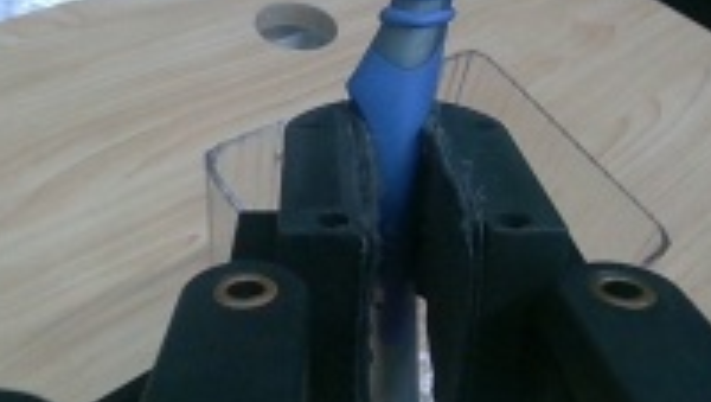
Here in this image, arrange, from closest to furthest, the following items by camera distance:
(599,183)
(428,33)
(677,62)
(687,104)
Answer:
(428,33) < (599,183) < (687,104) < (677,62)

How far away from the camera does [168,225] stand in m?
0.337

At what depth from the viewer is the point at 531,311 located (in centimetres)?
8.2

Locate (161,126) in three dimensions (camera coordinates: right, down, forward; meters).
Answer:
(-0.097, -0.038, 0.378)

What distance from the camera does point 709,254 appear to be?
15.12 inches

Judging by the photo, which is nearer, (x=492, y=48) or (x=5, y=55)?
(x=5, y=55)

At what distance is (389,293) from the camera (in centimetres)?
10.6

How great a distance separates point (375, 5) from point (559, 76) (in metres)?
0.123

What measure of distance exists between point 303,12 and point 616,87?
19.5 cm

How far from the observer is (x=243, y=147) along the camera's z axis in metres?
0.216

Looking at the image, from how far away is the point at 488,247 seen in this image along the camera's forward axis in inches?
3.12

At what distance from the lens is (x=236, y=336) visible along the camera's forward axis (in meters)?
0.067

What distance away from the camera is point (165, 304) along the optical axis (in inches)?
12.16

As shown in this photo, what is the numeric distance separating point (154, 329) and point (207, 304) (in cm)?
24.2

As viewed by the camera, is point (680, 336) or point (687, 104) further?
point (687, 104)

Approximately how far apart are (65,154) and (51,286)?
0.251 ft

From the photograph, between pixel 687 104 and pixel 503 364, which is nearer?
pixel 503 364

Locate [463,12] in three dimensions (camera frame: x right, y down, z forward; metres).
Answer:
(0.070, -0.123, 0.499)

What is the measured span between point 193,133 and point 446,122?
291 mm

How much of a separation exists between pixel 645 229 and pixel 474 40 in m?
0.265

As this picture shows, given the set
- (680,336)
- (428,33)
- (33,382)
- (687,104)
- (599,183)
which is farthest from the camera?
(687,104)

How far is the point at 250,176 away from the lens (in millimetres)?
224

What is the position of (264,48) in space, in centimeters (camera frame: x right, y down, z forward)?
(-5.3, -8.9, 43.8)
